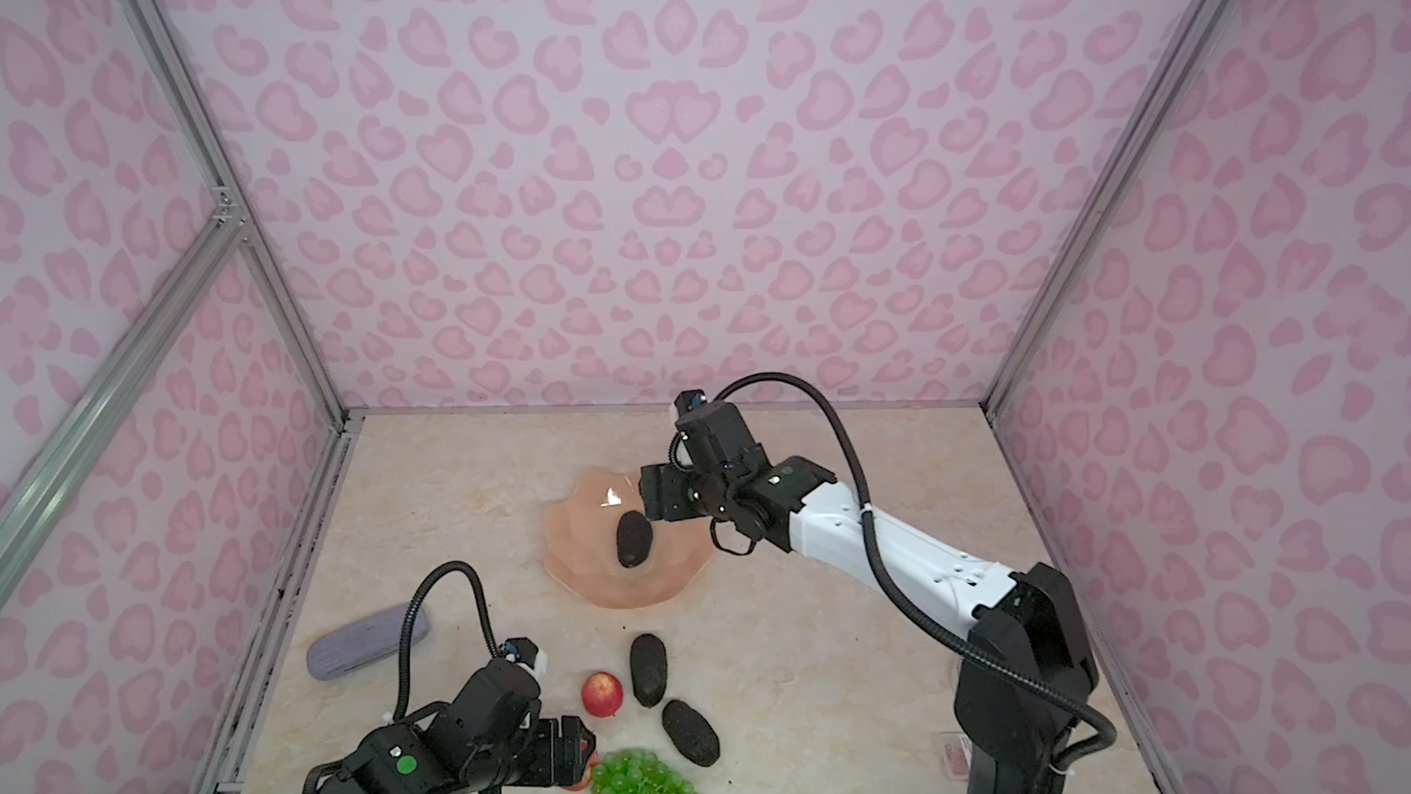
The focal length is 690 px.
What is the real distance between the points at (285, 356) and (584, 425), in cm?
50.1
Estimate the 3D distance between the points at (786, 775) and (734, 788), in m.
0.067
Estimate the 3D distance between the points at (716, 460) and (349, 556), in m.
0.645
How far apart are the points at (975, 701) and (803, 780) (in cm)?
38.5
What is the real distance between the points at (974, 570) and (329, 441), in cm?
110.0
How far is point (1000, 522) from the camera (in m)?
1.080
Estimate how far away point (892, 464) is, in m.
1.157
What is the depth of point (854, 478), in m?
0.615
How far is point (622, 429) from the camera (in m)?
1.208
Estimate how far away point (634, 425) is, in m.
1.216
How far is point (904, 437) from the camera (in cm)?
120.1
